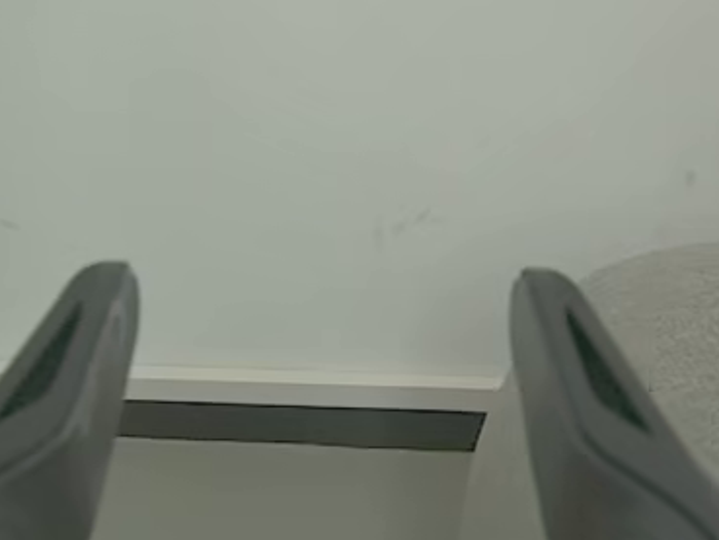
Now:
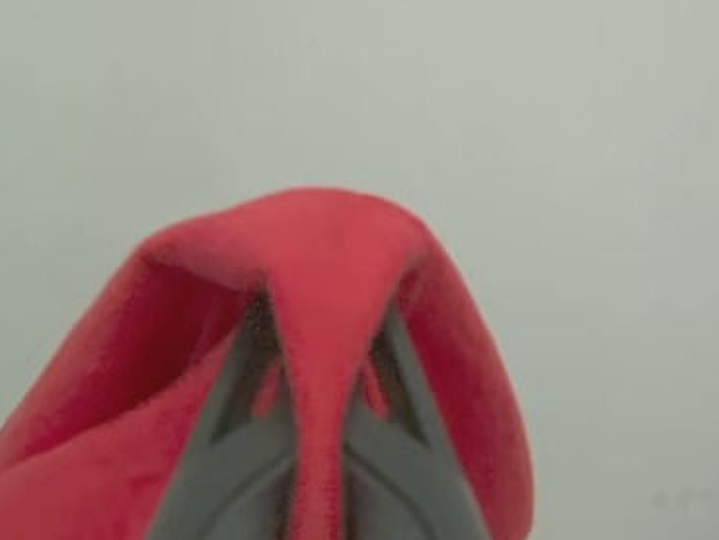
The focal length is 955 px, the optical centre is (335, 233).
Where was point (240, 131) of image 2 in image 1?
out of view
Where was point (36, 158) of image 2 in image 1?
out of view
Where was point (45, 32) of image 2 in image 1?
out of view
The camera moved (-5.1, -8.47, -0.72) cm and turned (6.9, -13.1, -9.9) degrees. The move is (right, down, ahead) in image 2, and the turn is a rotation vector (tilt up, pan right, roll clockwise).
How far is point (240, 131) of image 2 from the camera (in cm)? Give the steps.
Match in image 1: out of view, so can't triangulate
Depth by eye ~ 67.0 cm
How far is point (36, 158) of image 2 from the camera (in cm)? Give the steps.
Match in image 1: out of view, so can't triangulate
Depth by eye ~ 73.4 cm
